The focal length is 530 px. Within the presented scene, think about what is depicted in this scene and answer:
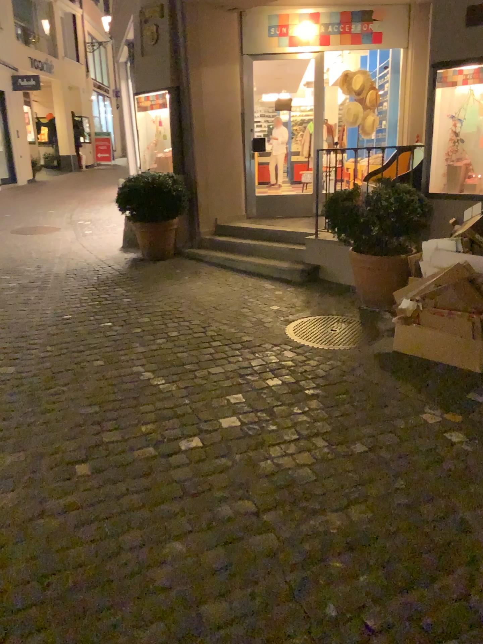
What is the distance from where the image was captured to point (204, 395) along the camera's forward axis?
3.04 meters

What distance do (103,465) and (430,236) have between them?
324 cm

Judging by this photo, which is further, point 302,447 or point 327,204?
point 327,204

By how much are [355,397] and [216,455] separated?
94cm

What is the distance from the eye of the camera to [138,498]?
2170 mm

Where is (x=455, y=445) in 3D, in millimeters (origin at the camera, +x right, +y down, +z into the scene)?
(1022, 620, 2537)

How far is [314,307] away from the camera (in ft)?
15.0

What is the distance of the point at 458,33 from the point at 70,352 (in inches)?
142

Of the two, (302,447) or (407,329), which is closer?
(302,447)

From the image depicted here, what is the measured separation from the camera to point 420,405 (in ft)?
9.58

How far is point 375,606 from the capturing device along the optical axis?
1659mm

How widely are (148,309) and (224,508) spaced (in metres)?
2.64

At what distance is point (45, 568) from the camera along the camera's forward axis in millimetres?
1799

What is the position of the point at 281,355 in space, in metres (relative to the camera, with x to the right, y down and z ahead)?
(0.28, 0.27, 3.59)

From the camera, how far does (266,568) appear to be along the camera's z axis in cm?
181

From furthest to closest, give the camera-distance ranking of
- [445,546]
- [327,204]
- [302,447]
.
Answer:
[327,204]
[302,447]
[445,546]

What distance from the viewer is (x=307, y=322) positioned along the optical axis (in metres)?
4.20

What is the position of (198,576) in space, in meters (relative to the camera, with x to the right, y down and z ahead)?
(-0.14, 0.87, 1.78)

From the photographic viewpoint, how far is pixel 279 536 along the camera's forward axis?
1959 mm

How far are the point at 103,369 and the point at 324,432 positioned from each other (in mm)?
1482

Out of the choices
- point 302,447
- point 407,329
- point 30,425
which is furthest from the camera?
point 407,329

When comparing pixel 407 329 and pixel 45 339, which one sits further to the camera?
pixel 45 339

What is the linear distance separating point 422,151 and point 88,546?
401 cm
